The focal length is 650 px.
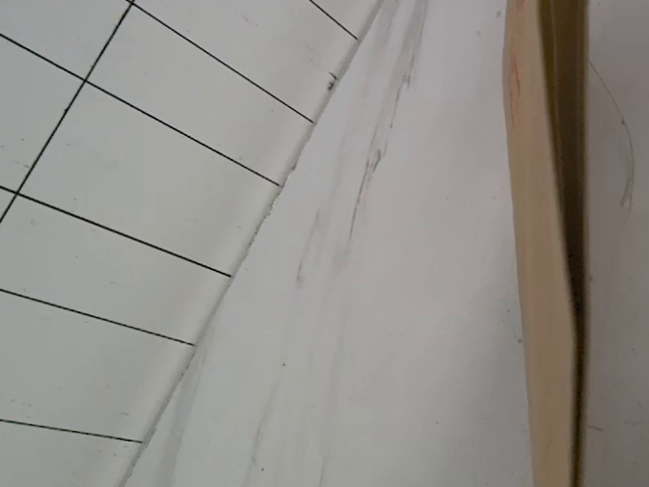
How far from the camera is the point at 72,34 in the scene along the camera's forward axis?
479 mm

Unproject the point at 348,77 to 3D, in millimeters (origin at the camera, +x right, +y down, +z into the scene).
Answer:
(21, -115, 501)

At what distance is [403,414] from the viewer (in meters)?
0.348

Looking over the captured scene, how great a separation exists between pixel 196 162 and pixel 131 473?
0.206m

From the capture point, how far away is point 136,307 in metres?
0.551

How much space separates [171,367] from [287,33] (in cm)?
25.0

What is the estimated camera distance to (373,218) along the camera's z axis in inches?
16.60

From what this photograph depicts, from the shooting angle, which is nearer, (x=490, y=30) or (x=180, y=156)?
(x=490, y=30)

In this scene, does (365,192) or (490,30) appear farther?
(365,192)

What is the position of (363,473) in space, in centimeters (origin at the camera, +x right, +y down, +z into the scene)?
(2.3, 11.2, 35.5)

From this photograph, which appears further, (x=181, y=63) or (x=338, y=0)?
(x=338, y=0)

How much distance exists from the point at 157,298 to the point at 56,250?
0.241 ft

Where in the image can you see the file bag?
(547,136)

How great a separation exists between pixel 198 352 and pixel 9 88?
189 mm

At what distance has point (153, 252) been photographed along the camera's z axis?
0.543 m

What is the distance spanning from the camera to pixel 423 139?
1.359 ft

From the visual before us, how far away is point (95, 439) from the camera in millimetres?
567

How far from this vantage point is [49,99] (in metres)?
0.486
